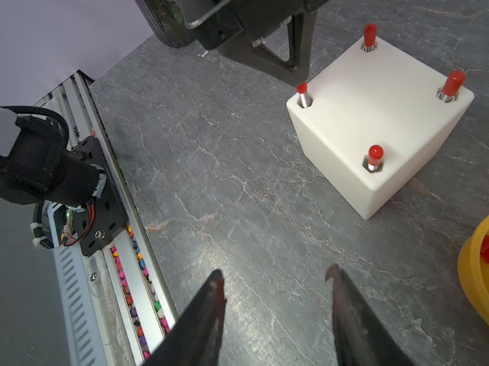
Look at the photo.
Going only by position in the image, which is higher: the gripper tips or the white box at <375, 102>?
The white box at <375, 102>
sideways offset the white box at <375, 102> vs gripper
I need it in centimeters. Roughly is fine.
Right by 8cm
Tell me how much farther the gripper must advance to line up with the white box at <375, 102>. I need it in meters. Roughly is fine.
0.14m
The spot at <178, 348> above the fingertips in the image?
No
